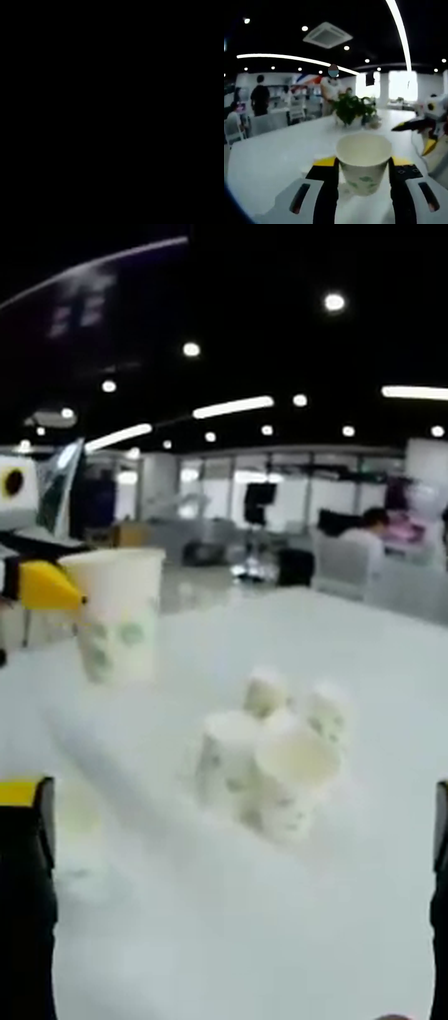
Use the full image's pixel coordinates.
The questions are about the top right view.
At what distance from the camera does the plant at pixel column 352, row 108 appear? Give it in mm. 760 mm.
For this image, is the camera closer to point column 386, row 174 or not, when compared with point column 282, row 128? Yes.
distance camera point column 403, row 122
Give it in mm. 269 mm.
